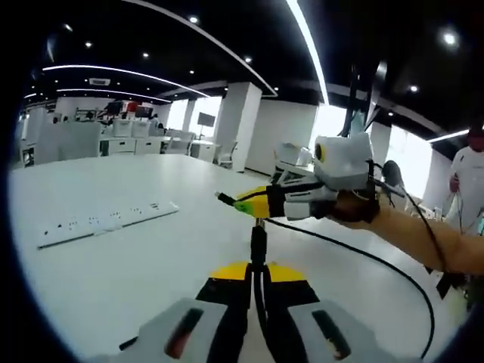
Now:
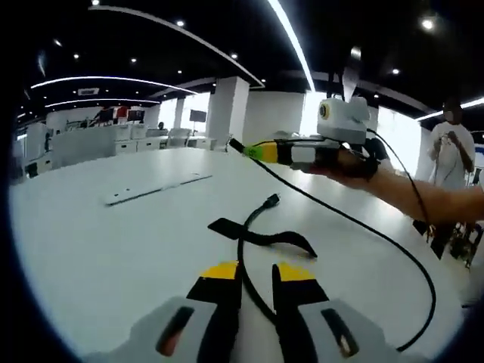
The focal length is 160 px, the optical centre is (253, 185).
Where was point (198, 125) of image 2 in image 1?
[205, 129]
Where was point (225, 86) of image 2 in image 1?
[237, 92]
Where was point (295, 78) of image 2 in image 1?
[309, 89]
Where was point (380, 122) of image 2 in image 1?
[391, 142]
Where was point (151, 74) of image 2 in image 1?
[163, 71]
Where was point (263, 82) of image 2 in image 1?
[276, 90]
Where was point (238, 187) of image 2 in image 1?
[205, 244]
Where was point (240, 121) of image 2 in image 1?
[249, 129]
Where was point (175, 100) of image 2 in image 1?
[186, 101]
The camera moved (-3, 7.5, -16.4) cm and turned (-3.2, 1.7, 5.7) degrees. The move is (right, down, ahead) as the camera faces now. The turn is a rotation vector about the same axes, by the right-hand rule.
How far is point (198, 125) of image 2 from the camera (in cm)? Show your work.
In image 1: (205, 129)
Lens distortion: too large to triangulate
Estimated depth ≈ 532.4 cm
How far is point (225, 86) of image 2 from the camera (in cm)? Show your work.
In image 1: (237, 92)
Lens distortion: too large to triangulate
Estimated depth ≈ 377.2 cm
